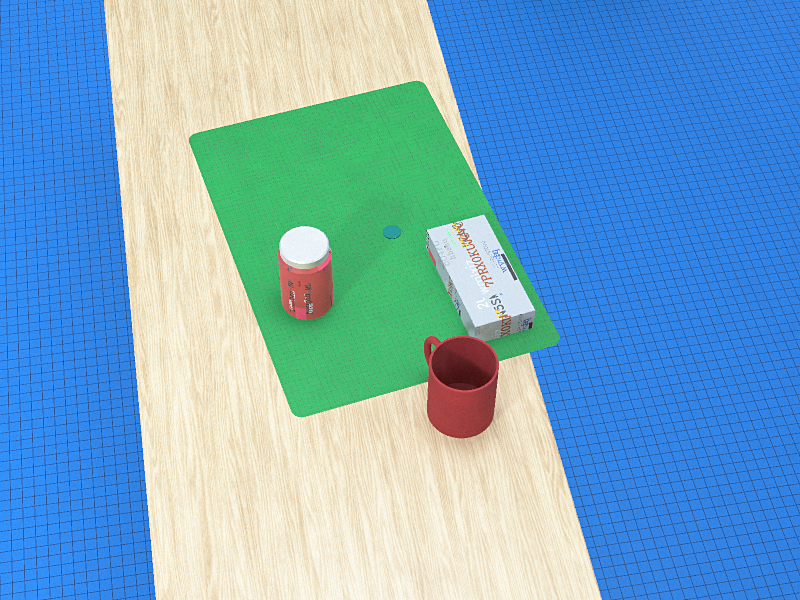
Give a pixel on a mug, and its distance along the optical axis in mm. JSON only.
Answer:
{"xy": [461, 373], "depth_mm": 1978}

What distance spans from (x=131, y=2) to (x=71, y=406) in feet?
2.475

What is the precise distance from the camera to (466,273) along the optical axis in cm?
206.6

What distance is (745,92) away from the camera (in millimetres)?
3288

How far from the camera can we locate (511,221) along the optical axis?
304.2 centimetres

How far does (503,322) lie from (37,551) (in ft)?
3.313

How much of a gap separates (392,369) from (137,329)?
35.5 cm

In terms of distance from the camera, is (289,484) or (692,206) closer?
(289,484)

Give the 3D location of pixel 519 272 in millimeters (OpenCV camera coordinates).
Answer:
(169, -39, 2121)

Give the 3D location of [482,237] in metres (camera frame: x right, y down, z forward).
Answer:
(0.116, -0.088, 2.107)

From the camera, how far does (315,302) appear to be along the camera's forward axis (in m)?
2.030

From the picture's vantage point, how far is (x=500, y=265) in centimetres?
207.5

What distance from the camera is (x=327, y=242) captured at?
1988 mm

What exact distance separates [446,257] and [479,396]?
0.276 metres

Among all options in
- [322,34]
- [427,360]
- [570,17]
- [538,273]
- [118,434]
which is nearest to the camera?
[427,360]

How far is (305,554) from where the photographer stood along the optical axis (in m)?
1.835

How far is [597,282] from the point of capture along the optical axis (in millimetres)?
2944

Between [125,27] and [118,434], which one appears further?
[118,434]
